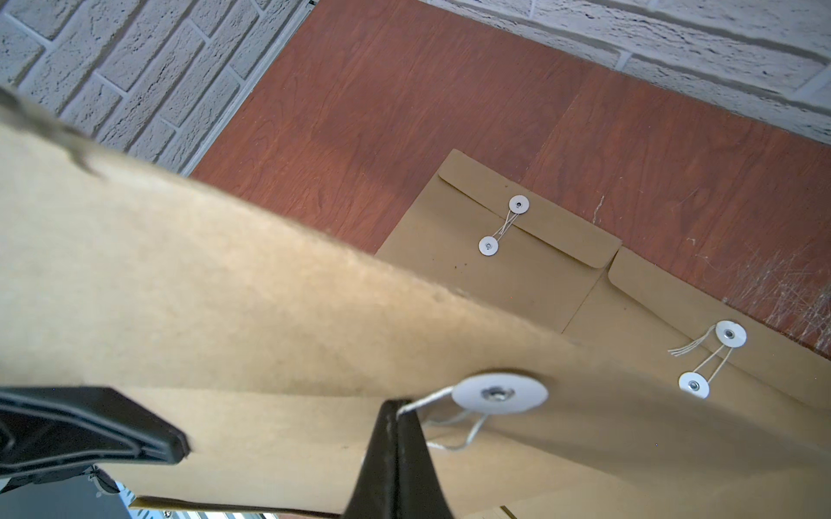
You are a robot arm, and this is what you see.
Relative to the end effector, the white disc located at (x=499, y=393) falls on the right.
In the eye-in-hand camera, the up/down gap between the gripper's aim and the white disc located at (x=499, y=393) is 1.8 centimetres up.
